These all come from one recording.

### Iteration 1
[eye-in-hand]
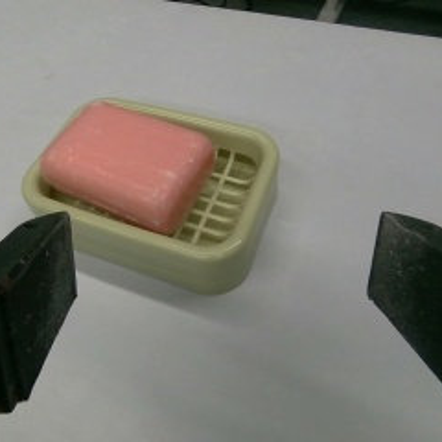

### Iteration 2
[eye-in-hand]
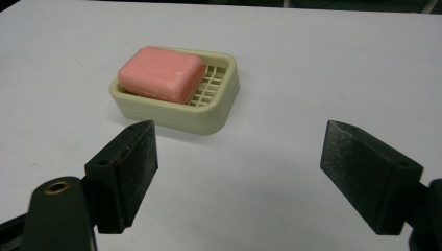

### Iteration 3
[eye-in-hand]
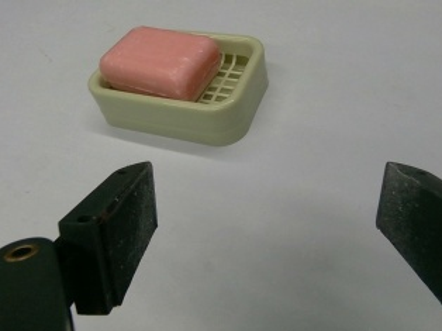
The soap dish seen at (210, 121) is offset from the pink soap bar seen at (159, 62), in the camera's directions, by 1.4 inches to the right, 1.6 inches down and 0.3 inches back.
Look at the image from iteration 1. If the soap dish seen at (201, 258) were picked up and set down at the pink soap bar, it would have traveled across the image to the left.
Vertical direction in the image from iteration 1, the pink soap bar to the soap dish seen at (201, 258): down.
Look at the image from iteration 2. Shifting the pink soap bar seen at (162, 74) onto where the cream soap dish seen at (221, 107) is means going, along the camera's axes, 2.2 inches to the right, 1.2 inches down and 0.1 inches back.
